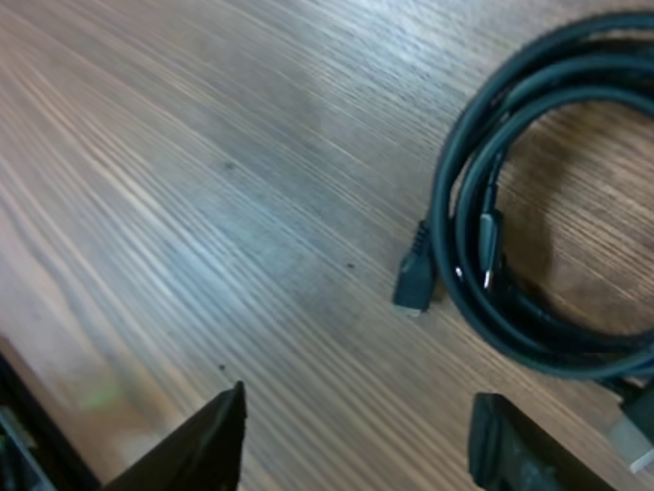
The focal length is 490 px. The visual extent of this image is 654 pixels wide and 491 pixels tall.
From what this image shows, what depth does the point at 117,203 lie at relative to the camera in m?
0.309

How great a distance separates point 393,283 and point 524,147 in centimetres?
7.8

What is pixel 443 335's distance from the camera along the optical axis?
0.660ft

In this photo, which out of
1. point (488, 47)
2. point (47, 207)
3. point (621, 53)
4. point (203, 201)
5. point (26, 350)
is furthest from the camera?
point (26, 350)

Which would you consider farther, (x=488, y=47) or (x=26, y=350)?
(x=26, y=350)

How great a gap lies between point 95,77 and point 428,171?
0.225 meters

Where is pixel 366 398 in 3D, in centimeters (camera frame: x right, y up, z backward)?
(1.9, -7.1, -22.7)

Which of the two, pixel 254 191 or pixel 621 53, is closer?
pixel 621 53

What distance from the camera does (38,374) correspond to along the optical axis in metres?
0.393

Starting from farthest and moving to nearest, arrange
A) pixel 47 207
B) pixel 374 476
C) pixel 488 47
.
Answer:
pixel 47 207
pixel 374 476
pixel 488 47

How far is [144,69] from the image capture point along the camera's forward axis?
0.918 feet

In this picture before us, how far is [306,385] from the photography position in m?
0.246

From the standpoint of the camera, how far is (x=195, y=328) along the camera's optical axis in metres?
0.285

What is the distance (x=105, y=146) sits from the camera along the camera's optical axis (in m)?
0.308

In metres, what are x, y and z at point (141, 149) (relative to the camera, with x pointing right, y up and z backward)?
(-0.107, 0.056, -0.290)

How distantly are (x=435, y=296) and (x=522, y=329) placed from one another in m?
0.047

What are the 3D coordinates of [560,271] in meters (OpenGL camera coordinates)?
(0.086, -0.009, -0.172)

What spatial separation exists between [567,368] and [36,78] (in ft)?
1.195

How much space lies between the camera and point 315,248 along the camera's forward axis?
23.1 cm

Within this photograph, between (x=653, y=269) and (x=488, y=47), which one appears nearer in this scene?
(x=653, y=269)

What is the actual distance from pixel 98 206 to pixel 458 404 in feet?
0.821

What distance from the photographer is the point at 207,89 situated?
25.6 centimetres

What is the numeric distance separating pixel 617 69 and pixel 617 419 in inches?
4.65
